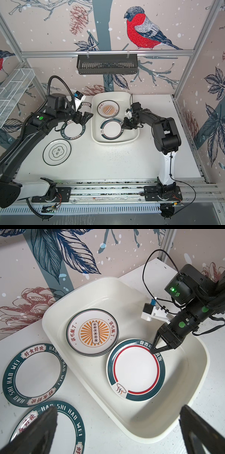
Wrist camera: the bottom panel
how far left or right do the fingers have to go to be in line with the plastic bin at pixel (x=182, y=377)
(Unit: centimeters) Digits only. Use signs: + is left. -20.7
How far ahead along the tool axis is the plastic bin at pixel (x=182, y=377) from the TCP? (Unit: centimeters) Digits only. 24.3
